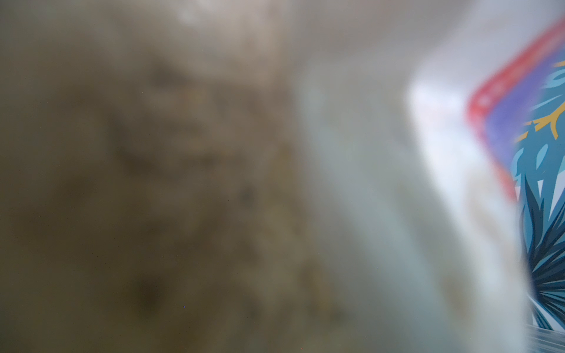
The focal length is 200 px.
closest to cam between point (294, 273) and point (307, 340)?
Closer: point (307, 340)
what is distance of point (274, 281) to the camera
(in centimeters)
I'd estimate 8.3 centimeters.
Camera-to-point (308, 329) range? (in centimeters)
It's about 7.2 centimeters away.
What distance is point (261, 330) from the camera at? (in centimeters)
Around 6.9 centimeters.
I'm wondering how far point (307, 340) is from point (308, 329). (in centimeters)
Close to 1.3 centimeters.
Please determine how far apart point (261, 330) and point (274, 281) are. (in centimeters)
I'd say 1.7 centimeters.
